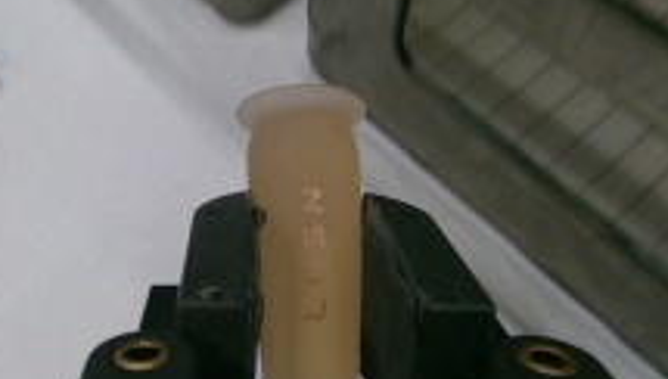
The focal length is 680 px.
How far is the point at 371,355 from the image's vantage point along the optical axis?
0.084 meters

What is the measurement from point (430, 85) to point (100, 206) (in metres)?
0.090

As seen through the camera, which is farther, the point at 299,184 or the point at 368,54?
the point at 368,54

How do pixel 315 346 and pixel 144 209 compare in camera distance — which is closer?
pixel 315 346

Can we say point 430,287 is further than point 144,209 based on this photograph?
No

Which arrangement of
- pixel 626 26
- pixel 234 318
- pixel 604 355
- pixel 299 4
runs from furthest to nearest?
pixel 299 4, pixel 604 355, pixel 626 26, pixel 234 318

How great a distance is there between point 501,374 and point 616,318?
3.94 inches

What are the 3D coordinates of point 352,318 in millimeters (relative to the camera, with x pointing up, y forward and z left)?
(-17, 87, -2)

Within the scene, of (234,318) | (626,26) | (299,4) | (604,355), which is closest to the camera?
(234,318)

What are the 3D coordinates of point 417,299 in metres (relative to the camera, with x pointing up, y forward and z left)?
(-0.012, 0.073, -0.009)

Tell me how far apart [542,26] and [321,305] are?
0.066 metres

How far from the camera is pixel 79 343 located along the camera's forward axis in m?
0.156

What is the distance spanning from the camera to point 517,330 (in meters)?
0.162

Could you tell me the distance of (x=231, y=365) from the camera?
0.070 metres

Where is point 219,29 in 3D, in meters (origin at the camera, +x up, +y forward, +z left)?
(0.049, 0.205, 0.035)

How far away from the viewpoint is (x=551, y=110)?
19.0 cm

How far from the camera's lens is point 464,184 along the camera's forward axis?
0.561 ft

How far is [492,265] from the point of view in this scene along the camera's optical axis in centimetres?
17.0

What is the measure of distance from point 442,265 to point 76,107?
0.145m

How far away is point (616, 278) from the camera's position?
0.146m

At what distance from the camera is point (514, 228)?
0.166 m
